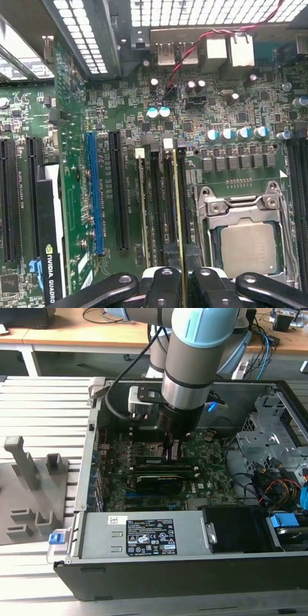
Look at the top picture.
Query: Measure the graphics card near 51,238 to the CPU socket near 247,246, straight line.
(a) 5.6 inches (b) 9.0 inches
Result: a
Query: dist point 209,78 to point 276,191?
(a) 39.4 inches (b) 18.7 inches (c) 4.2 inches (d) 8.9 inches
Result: c
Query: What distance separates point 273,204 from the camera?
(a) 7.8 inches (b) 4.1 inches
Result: a
